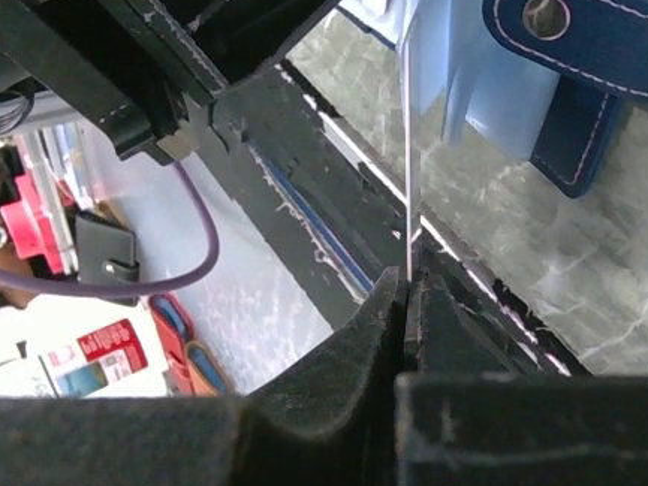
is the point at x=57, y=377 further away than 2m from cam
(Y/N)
N

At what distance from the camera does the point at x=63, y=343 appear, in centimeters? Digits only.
74.3

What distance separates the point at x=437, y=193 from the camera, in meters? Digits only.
0.232

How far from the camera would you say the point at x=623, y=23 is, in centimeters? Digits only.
11.6

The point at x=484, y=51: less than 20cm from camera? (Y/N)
Y

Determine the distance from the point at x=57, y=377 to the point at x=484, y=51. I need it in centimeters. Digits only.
66.3

